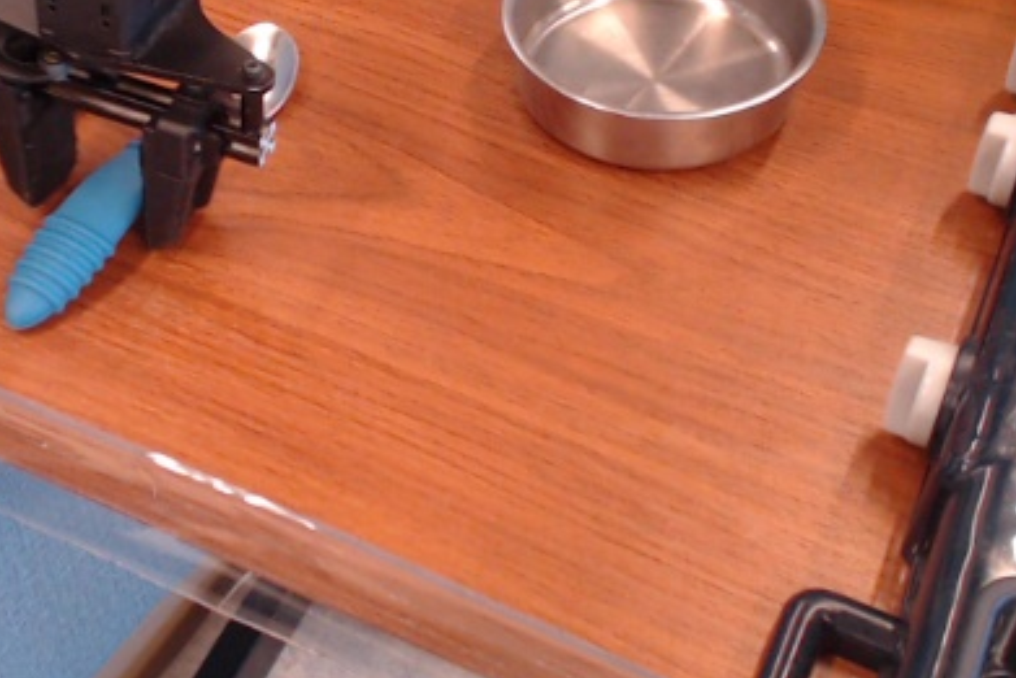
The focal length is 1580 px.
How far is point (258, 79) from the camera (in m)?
0.42
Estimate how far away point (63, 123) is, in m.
0.48
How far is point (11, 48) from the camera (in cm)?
44.6
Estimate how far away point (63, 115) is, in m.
0.48
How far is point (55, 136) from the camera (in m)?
0.48
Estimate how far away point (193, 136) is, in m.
0.43
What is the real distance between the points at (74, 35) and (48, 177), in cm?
7.1
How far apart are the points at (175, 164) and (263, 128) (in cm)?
2.6
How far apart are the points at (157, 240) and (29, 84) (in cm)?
5.8
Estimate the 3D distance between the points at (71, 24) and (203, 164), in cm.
5.4
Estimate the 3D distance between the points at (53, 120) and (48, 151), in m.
0.01
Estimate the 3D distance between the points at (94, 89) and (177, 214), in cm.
4.2
